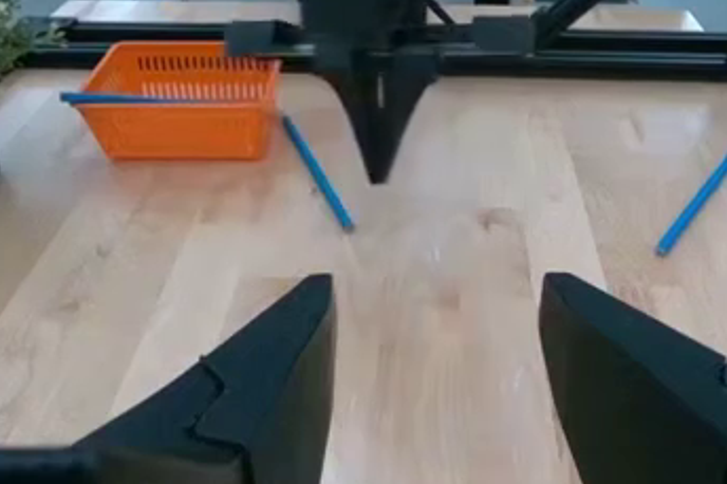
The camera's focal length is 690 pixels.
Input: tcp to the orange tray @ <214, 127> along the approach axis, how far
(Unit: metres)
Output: approx. 0.414 m
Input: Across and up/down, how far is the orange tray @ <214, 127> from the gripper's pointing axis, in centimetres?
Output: left 14.0 cm, then down 7.9 cm
